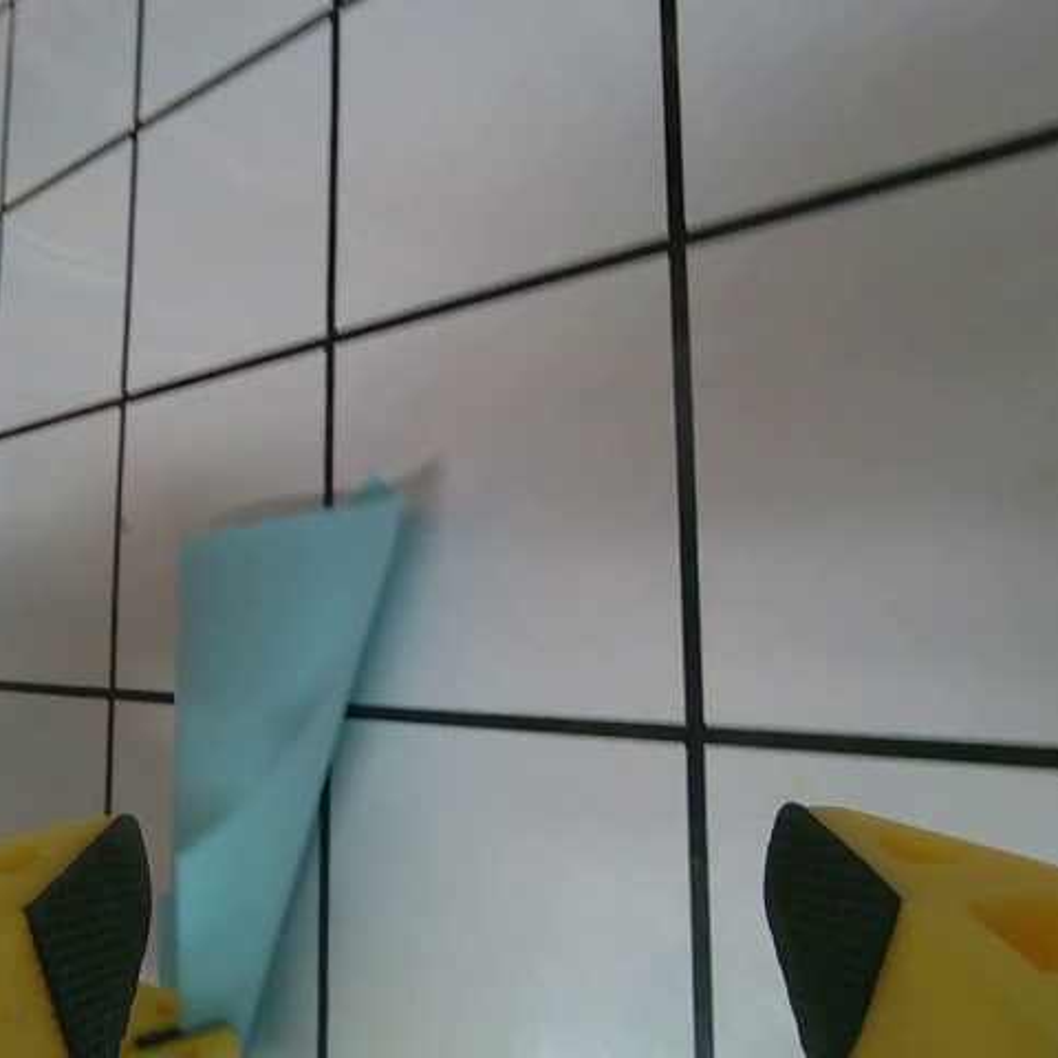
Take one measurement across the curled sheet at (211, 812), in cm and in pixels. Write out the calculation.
Real span ~ 11.8 cm
Edges: (165, 973), (298, 516)
Span in pixels = sqrt((298 - 165)**2 + (973 - 516)**2) = 476 px
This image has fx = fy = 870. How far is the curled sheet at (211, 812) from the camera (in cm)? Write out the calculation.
Depth = focal length * real span / span in pixels = 870 * 11.8 / 476 = 21.6 cm
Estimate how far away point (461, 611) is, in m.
0.205
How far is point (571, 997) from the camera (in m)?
0.179
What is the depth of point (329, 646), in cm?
22.5
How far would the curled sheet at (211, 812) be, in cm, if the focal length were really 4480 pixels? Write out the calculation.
Depth = focal length * real span / span in pixels = 4480 * 11.8 / 476 = 111.1 cm
